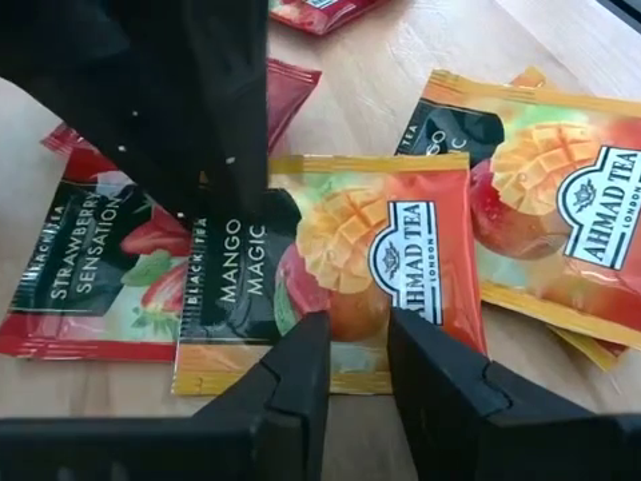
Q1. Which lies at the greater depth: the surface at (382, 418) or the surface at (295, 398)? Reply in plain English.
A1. That would be the surface at (382, 418).

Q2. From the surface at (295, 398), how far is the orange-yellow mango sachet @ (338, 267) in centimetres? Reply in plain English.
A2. It's about 4.4 centimetres.

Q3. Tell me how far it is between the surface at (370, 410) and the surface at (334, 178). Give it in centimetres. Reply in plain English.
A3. ~5.8 centimetres

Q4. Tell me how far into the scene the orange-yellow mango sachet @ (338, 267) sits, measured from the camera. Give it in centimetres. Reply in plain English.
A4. That's 10.3 centimetres.

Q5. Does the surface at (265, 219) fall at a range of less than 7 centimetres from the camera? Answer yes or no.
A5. No.

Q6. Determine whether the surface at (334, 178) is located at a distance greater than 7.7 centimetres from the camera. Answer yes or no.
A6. Yes.

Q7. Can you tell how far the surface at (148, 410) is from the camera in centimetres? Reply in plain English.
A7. That's 9.3 centimetres.

